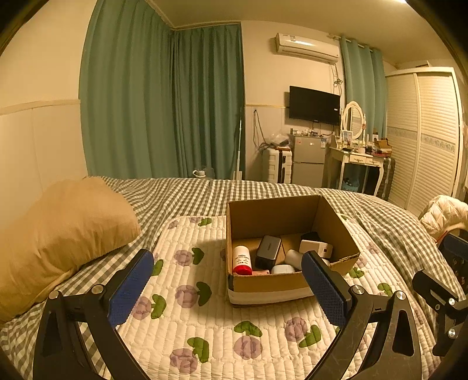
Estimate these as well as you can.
Operator: depth from camera for the grey checked bedspread at pixel (160, 199)
[a] 16.3 inches
[b] 22.9 inches
Robot: [b]
Operator: Wider than 0.97 inches? I mean the dark grey UGREEN power bank at pixel (268, 248).
[a] No
[b] Yes
Robot: [b]
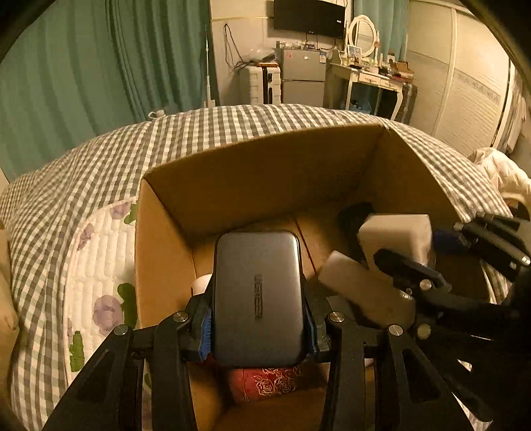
Operator: depth from camera for the cardboard box at pixel (292, 181)
[a] 14.2 inches
[b] 27.6 inches
[c] 7.2 inches
Robot: [c]
